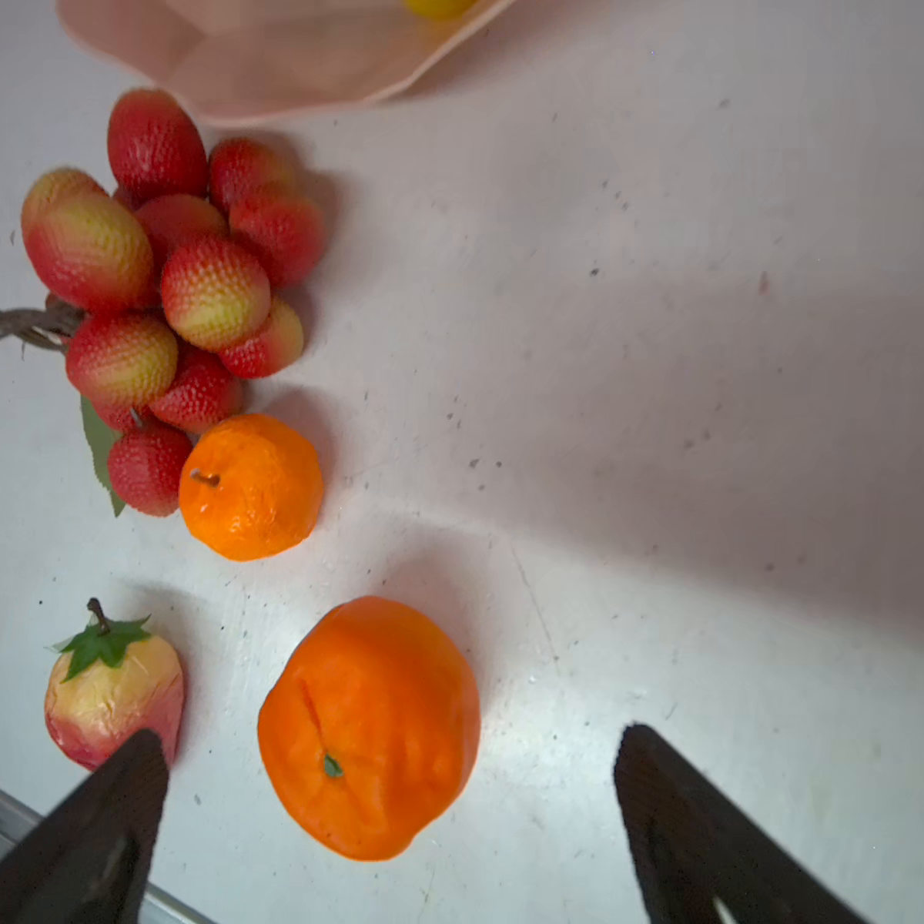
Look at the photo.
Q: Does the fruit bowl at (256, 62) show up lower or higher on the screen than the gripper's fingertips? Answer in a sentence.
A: The fruit bowl at (256, 62) is higher in the photo.
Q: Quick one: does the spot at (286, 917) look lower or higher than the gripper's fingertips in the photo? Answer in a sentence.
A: The spot at (286, 917) is lower in the photo.
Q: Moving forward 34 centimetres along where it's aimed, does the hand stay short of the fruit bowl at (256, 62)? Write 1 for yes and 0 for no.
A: 0
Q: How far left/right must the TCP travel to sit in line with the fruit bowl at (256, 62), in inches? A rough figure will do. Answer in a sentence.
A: The side offset from the fingertips to the fruit bowl at (256, 62) works out to 2 inches to the left.
